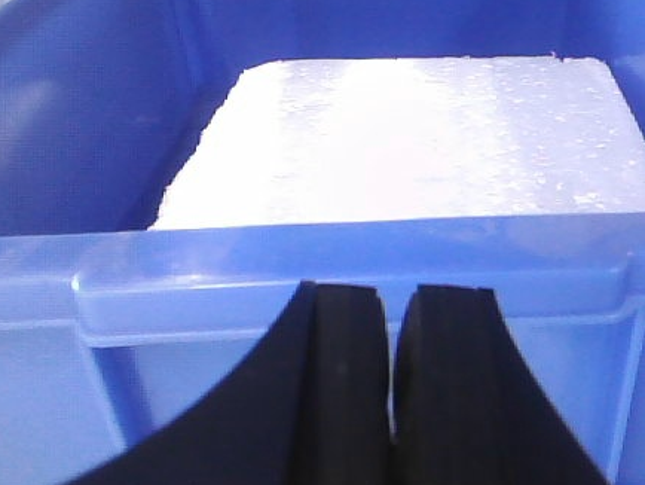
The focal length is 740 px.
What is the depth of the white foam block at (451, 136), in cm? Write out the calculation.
Physical size ~ 24.0 cm
Edges: (196, 146), (639, 129)
Apparent size = sqrt((639 - 196)**2 + (146 - 129)**2) = 443 px
Depth = focal length * physical size / apparent size = 740 * 24.0 / 443 = 40.1 cm
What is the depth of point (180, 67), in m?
0.585
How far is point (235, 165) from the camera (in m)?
0.387
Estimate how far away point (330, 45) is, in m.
0.621
